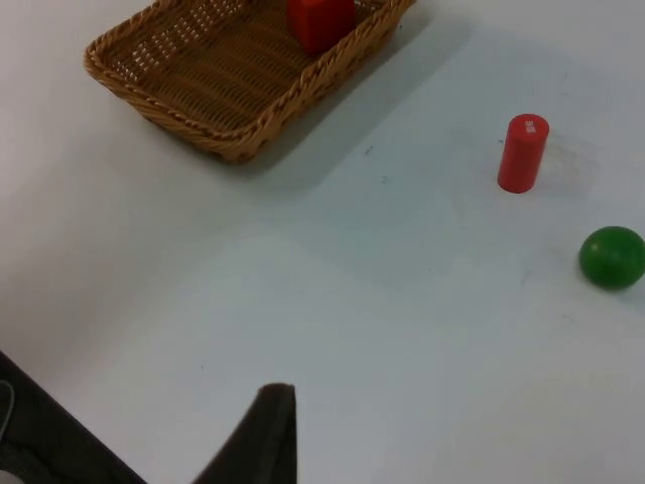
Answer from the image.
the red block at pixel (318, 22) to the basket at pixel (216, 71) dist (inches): 4
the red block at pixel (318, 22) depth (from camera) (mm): 577
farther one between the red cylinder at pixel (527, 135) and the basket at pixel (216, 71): basket
